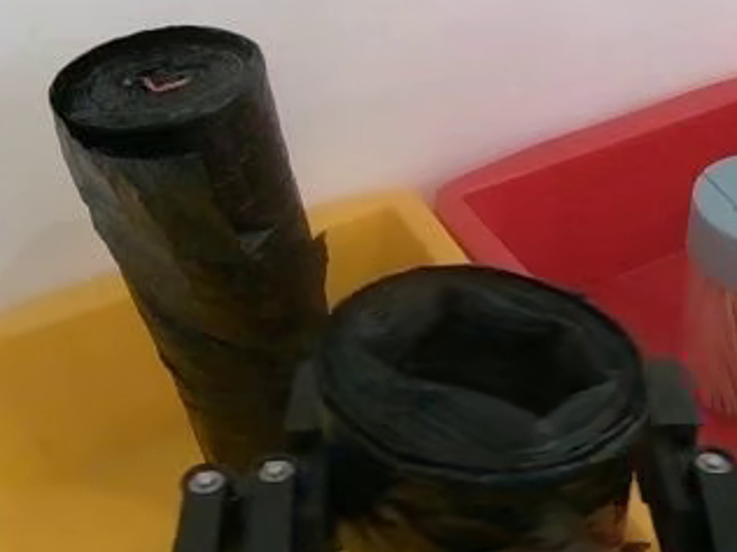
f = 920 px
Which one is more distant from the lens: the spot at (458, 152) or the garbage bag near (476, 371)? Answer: the spot at (458, 152)
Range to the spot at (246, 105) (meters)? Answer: approx. 0.200 meters
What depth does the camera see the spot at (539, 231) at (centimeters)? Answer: approx. 35.4 centimeters
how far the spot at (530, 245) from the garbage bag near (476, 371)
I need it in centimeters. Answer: approx. 21.3 centimeters
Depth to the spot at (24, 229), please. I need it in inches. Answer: approx. 11.4 inches
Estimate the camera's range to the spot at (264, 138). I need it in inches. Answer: approx. 8.1 inches
